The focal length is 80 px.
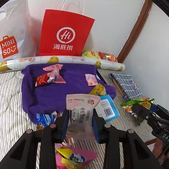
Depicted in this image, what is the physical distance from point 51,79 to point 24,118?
0.165 m

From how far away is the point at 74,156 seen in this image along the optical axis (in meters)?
0.119

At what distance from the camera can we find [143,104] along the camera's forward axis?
112mm

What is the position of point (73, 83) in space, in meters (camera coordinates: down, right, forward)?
(-0.004, -0.047, 0.334)

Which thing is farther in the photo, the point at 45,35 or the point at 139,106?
the point at 45,35

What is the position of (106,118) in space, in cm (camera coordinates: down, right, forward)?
(9.8, 6.7, 21.2)

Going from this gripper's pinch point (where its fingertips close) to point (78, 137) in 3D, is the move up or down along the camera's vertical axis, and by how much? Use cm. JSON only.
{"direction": "down", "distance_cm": 3.1}

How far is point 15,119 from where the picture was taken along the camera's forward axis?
0.502ft

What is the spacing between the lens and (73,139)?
18.9 centimetres

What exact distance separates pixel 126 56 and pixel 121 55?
0.063 m

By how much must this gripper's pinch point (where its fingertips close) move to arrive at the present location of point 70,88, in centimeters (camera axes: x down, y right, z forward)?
(-2.8, -4.8, 18.1)

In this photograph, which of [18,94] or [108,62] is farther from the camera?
[108,62]

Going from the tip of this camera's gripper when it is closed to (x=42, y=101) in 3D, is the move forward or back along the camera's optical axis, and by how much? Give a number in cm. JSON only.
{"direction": "forward", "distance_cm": 10.2}

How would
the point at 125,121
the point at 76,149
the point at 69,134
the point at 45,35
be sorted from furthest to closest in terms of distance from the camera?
the point at 125,121
the point at 45,35
the point at 76,149
the point at 69,134

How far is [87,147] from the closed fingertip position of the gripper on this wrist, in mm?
153

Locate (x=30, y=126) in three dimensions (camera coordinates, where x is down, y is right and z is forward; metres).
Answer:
(0.119, -0.155, 0.166)

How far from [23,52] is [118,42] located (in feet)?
2.293

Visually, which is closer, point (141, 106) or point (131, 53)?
point (141, 106)

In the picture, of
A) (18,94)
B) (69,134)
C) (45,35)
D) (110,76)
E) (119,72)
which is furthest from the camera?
(119,72)

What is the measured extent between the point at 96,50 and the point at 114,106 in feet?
1.586

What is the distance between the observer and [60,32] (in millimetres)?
284

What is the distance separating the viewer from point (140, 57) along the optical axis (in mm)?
551

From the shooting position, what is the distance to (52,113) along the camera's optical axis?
200 mm

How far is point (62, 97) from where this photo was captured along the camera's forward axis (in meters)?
0.268

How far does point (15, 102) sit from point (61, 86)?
0.189m

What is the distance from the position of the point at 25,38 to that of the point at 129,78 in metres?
0.664

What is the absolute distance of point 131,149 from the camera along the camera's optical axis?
39 millimetres
